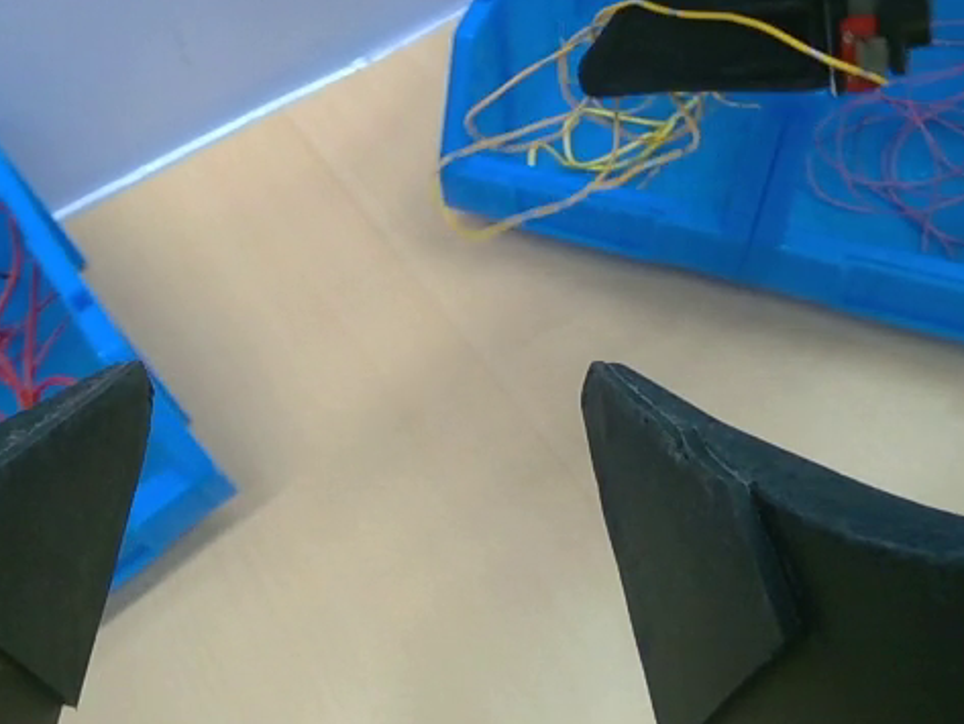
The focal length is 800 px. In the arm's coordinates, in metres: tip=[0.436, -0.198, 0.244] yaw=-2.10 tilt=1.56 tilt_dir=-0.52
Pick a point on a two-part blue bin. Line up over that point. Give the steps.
Two-part blue bin: pixel (732, 213)
Where the gripper would land: (476, 668)
Gap right in the image ≈ 0.131 m
Gap up in the image ≈ 0.167 m
Image right, in the arm's axes = (cos(yaw), sin(yaw)) = (cos(-2.10), sin(-2.10)) = (-0.505, -0.863)
Image up, in the arm's axes = (-sin(yaw), cos(yaw)) = (0.863, -0.505)
Move = gap right × image right + gap up × image up = 0.131 × (-0.505, -0.863) + 0.167 × (0.863, -0.505) = (0.078, -0.197) m
Goal = tip + move = (0.436, -0.198) + (0.078, -0.197) = (0.514, -0.395) m
Distance to move = √(0.078² + (-0.197)²) = 0.212 m
Lined up before the move (within 0.02 m)? 0.212 ≥ 0.02, so no
